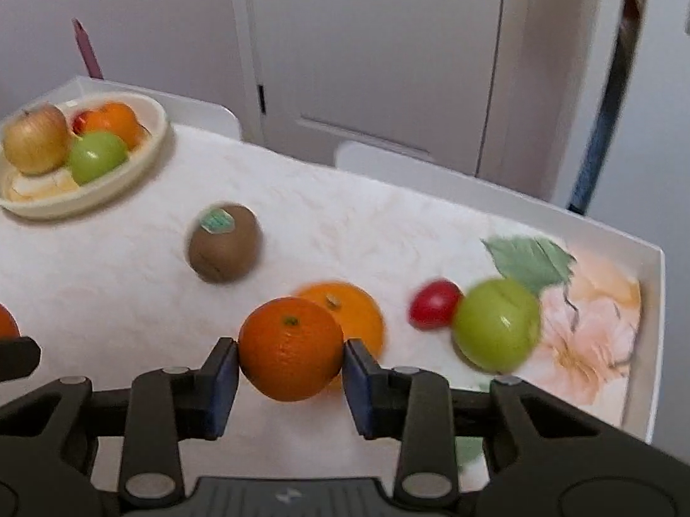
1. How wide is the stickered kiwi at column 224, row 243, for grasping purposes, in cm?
5.2
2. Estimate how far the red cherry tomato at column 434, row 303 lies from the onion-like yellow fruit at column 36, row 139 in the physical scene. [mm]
378
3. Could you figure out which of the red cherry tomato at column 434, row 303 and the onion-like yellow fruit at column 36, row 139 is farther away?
onion-like yellow fruit
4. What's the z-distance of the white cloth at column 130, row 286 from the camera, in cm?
32.5
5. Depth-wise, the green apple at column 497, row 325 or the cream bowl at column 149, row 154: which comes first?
green apple
